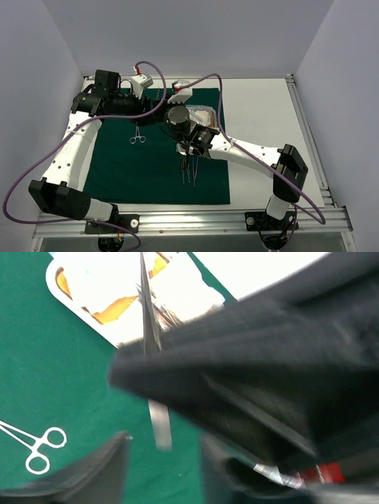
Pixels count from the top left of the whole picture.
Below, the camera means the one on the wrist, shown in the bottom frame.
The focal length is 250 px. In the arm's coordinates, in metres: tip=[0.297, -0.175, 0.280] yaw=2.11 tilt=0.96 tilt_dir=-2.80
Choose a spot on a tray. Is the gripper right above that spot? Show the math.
Tray: at (50, 281)
Where the gripper would land: (129, 426)
Error right in the image ≈ -0.119 m
Error up in the image ≈ 0.214 m
Image right, in the arm's axes = (cos(yaw), sin(yaw)) = (cos(2.11), sin(2.11)) = (-0.513, 0.858)
Image up, in the arm's axes = (-sin(yaw), cos(yaw)) = (-0.858, -0.513)
Move = error right × image right + error up × image up = -0.119 × (-0.513, 0.858) + 0.214 × (-0.858, -0.513) = (-0.123, -0.212) m
Target = tip + move = (0.297, -0.175) + (-0.123, -0.212) = (0.174, -0.387) m
Distance to move = √((-0.123)² + (-0.212)²) = 0.245 m
Lined up (within 0.02 m)? 0.245 ≥ 0.02, so no
